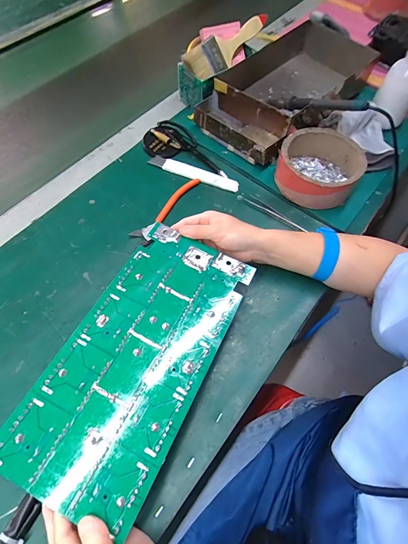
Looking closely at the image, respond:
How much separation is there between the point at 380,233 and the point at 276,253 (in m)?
1.88

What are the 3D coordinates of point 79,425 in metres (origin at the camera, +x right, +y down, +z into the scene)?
(-0.113, 0.139, 0.266)

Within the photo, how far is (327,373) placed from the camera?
1071 mm

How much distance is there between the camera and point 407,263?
332 millimetres

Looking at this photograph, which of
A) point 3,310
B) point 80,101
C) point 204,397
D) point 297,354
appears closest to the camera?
point 204,397

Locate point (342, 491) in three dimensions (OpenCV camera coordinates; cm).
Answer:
(11.5, 18.3, 24.4)

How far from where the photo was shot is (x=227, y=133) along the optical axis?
1.564 feet

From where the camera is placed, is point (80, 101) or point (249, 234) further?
point (80, 101)

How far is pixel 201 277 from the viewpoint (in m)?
0.34

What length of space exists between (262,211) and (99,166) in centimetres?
27.9

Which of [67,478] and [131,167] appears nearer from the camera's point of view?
[67,478]

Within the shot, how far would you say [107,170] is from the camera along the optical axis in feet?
1.59

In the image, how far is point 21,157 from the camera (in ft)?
1.66

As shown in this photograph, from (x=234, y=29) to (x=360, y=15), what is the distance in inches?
18.84

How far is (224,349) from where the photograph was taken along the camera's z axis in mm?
358

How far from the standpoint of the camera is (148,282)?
337 millimetres

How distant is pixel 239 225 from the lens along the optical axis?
35.3 cm

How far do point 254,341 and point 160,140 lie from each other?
0.36m

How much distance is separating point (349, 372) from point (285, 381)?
243mm

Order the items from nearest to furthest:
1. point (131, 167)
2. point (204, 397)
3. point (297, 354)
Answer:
point (204, 397) < point (131, 167) < point (297, 354)

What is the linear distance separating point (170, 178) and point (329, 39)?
42.7cm

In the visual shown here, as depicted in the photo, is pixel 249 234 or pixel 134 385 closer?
pixel 134 385

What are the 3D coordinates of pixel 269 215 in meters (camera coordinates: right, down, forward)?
(0.099, -0.086, 0.445)
